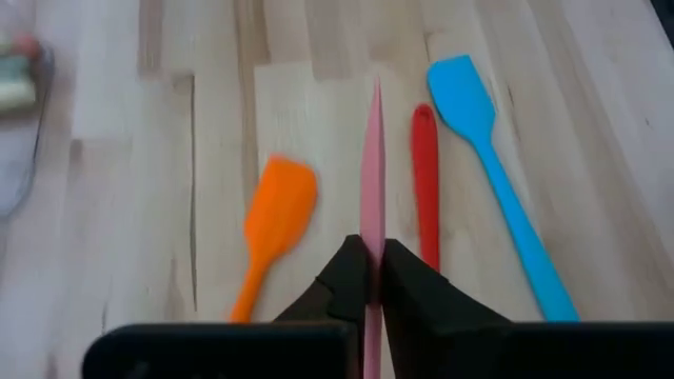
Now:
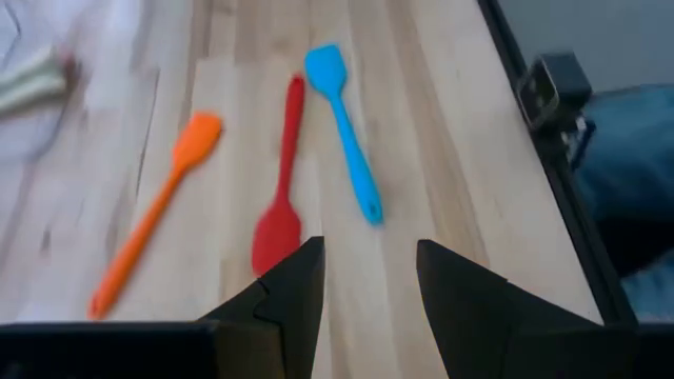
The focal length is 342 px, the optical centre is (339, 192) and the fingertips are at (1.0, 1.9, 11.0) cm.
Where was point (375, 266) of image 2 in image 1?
out of view
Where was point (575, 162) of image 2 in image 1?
out of view
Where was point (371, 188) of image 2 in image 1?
[566, 304]
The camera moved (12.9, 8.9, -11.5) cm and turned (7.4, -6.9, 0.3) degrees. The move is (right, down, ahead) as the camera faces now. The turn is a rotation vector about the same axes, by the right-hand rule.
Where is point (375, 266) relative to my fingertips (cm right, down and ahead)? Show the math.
Same point in image 1: out of view, so can't triangulate
Depth by eye: about 26.6 cm
Right of the camera = (x - centre x) * depth / focal length = (375 - 339) * 26.6 / 342 = 2.8 cm
Down from the camera = (y - centre y) * depth / focal length = (266 - 192) * 26.6 / 342 = 5.8 cm
From the fingertips = (right, down, depth) - fingertips = (2.8, 5.8, 26.6) - (1.0, 1.9, 11.0) = (1.8, 3.9, 15.6) cm
Between the fingers? no
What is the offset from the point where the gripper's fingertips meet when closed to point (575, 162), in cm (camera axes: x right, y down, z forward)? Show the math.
Same point in image 1: out of view, so can't triangulate
Depth by eye: about 27.4 cm
Right of the camera: about 19.1 cm
Down from the camera: about -2.5 cm
From the fingertips = (right, down, depth) - fingertips = (19.1, -2.5, 27.4) - (1.0, 1.9, 11.0) = (18.1, -4.4, 16.4) cm
Between the fingers? no
